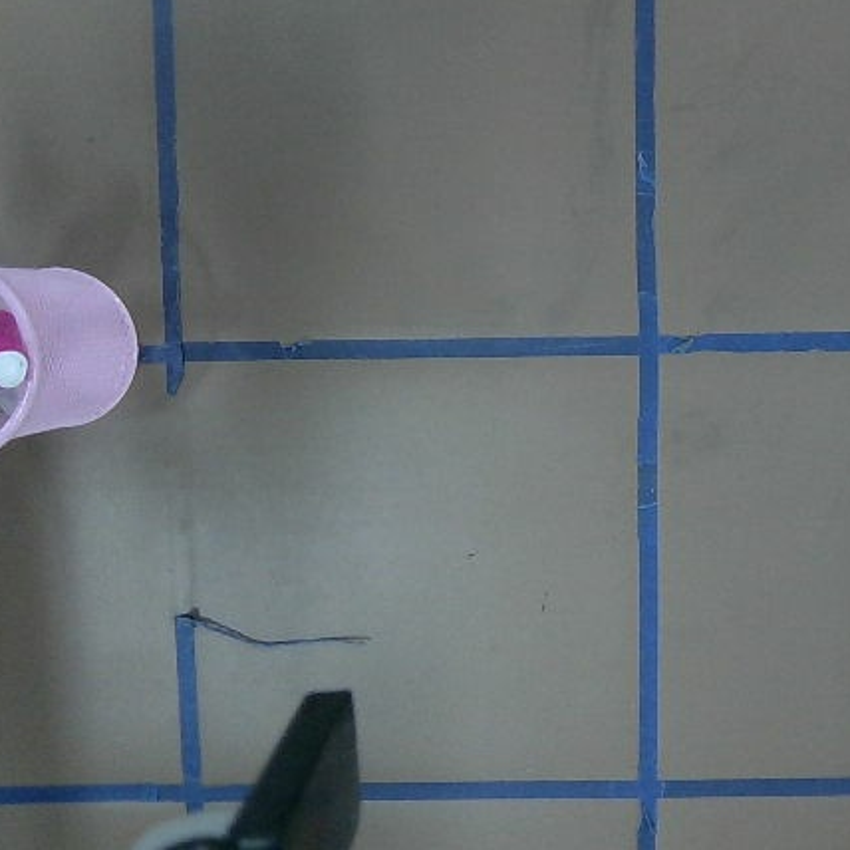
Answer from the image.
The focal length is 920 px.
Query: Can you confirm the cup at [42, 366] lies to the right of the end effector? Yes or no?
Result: No
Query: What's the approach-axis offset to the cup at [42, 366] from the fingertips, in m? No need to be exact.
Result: 0.21
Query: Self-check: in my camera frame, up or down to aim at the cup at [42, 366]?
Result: up
